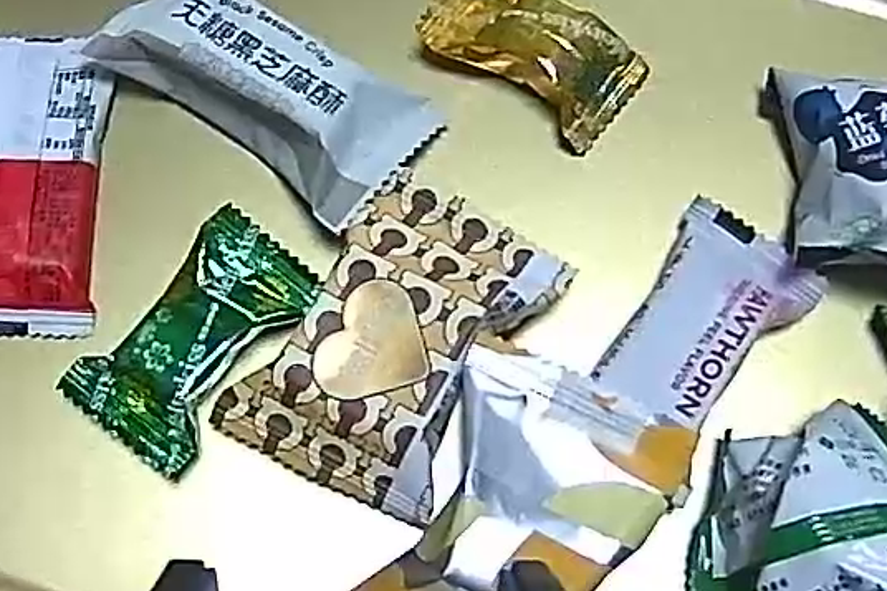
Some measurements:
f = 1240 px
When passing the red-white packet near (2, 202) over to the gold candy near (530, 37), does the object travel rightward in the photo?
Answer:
Yes
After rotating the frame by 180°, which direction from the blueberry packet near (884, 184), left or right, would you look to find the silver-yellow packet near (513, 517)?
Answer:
Right
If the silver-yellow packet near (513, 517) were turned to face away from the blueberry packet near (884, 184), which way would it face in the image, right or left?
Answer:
Left
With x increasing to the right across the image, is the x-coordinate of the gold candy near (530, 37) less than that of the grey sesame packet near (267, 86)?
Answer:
No
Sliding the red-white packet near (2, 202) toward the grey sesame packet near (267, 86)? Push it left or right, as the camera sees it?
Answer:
Right
